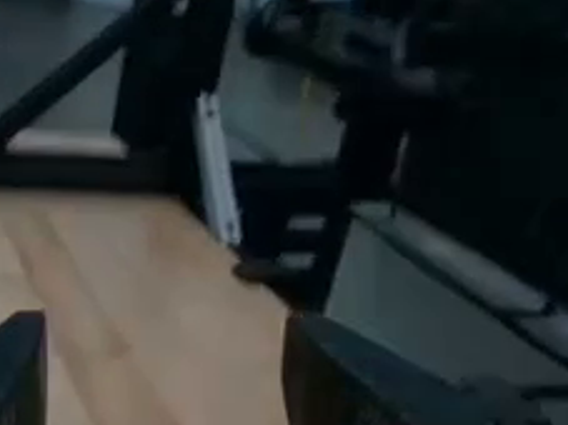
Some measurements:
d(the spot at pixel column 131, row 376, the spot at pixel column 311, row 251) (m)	0.446
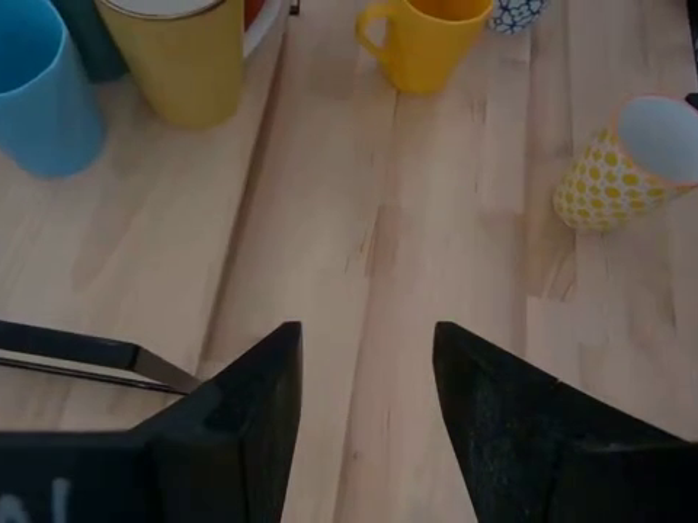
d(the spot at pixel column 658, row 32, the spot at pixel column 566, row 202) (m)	0.305
